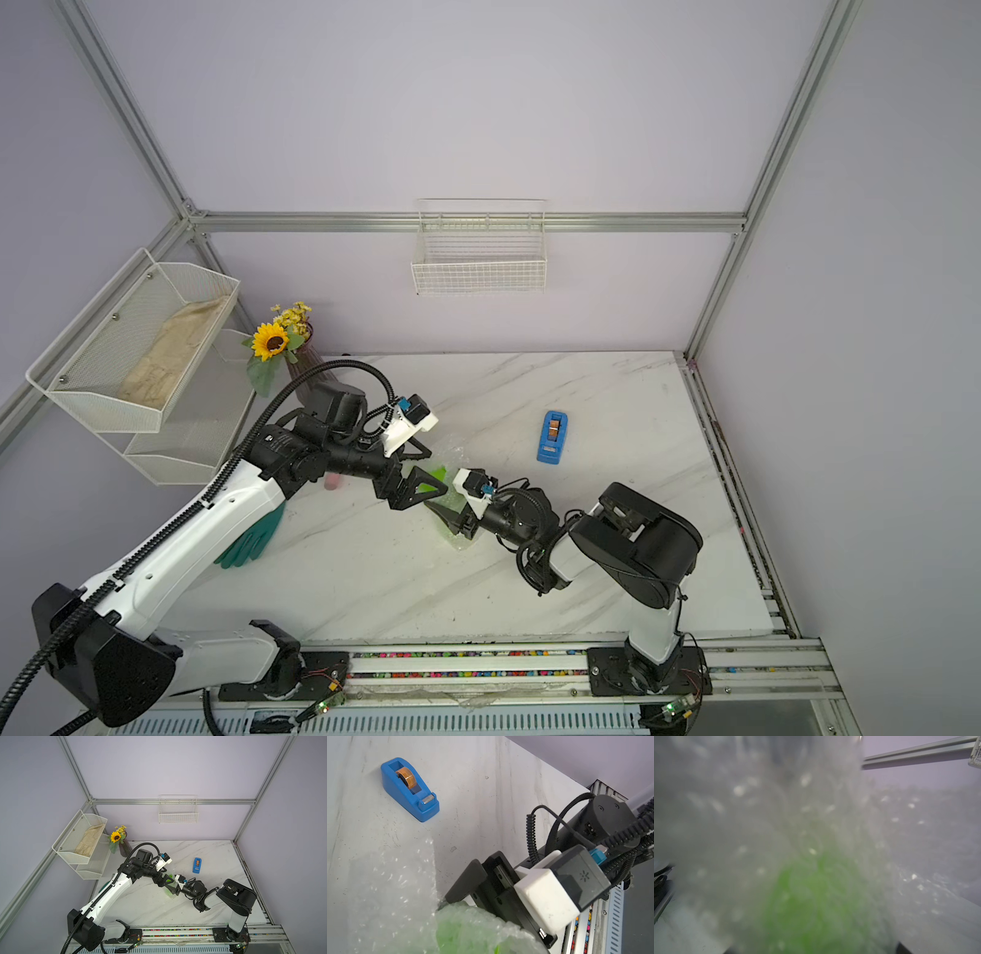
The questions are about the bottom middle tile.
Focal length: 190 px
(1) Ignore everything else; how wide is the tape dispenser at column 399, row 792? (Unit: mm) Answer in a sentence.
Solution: The real width of the tape dispenser at column 399, row 792 is roughly 65 millimetres.
